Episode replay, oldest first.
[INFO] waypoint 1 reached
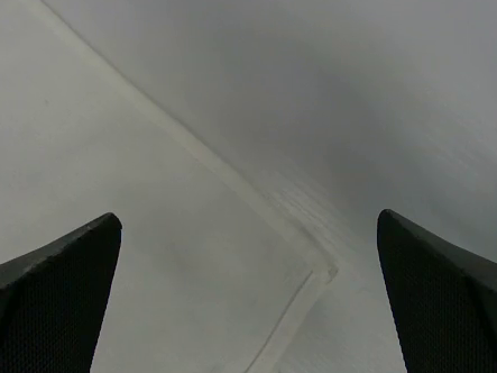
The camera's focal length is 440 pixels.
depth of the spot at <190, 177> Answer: 23.8 cm
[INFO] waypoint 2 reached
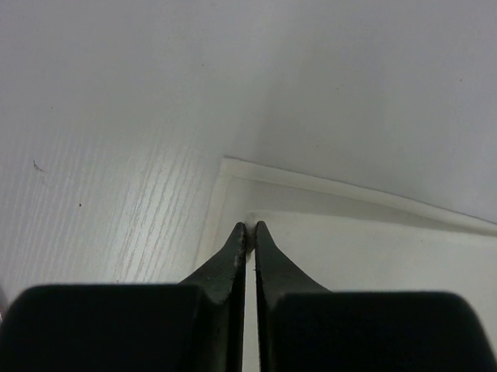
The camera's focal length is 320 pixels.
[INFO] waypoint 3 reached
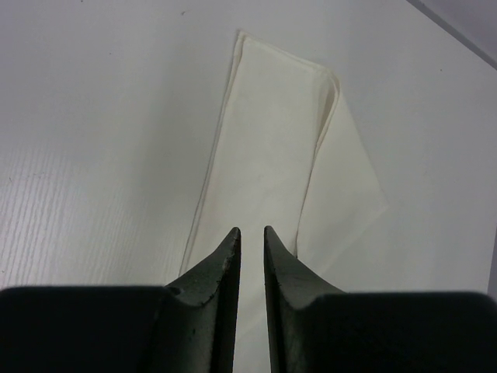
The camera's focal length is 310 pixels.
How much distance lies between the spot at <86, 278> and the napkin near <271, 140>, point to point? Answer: 27.5 cm
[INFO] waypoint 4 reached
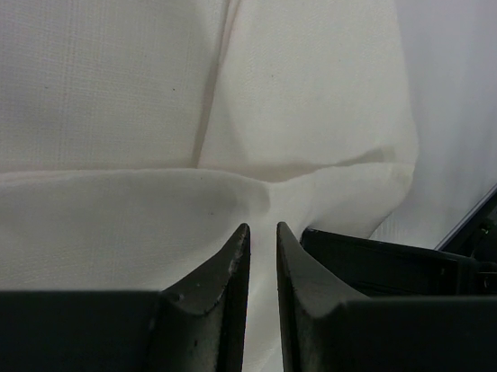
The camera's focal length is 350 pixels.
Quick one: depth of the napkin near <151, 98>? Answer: 12.5 cm
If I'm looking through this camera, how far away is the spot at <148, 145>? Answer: 13.1 cm
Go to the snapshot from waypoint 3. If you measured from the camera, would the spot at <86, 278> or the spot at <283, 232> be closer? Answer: The spot at <86, 278>
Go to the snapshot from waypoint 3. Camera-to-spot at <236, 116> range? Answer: 38.7 cm
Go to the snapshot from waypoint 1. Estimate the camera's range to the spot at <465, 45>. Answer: 24.7 cm
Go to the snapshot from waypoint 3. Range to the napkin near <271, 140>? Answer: 41.4 cm
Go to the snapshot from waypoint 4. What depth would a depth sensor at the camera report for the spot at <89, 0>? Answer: 10.3 cm
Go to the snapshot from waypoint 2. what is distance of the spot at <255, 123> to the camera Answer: 20.1 cm
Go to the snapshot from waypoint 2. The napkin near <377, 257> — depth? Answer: 21.7 cm
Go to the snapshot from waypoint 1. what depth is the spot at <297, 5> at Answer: 24.9 cm
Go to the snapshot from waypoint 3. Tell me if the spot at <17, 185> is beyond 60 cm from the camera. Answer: No
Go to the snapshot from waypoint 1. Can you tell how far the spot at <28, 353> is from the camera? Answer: 9.2 cm
